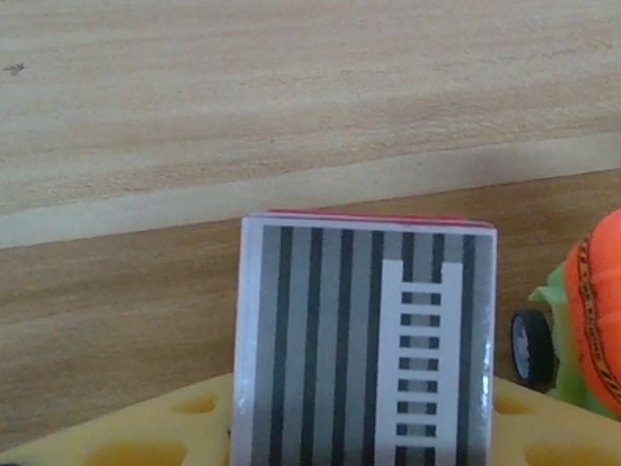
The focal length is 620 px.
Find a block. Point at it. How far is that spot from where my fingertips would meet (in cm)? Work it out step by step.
Where the fingertips would meet: at (353, 368), depth ≈ 9.5 cm
Block: at (366, 331), depth ≈ 6.2 cm
Ahead = object depth − fingertip depth = 6.2 − 9.5 = -3.3 cm
Right of the fingertips ≈ 0.1 cm
Down from the fingertips ≈ -1.4 cm
Distance = √(ahead² + right² + down²) = √((-3.3)² + 0.1² + (-1.4)²) = 3.6 cm
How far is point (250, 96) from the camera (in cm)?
14.5
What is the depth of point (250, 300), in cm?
6.4
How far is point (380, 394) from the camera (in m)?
0.061
